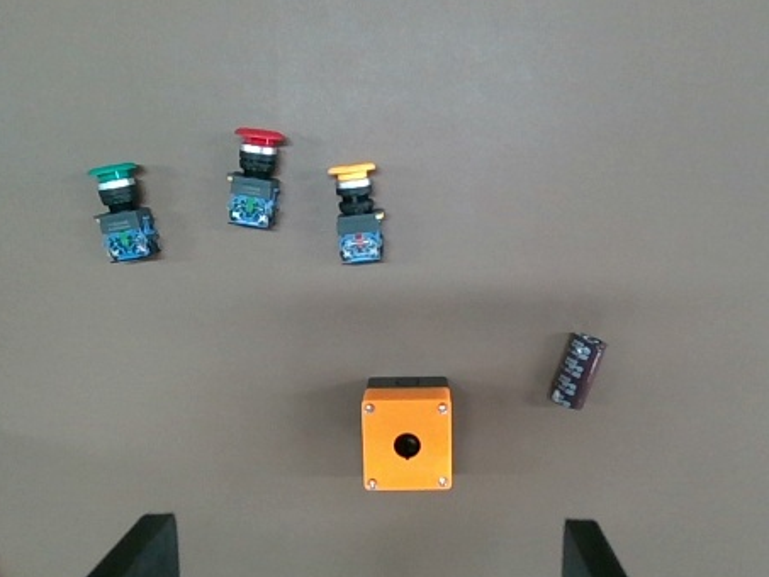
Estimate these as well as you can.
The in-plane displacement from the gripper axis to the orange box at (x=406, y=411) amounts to 0.003 m right and 0.074 m down.
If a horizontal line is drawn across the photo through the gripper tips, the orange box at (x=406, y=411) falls above it.
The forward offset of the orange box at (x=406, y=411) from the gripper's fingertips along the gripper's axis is 0.357 m.
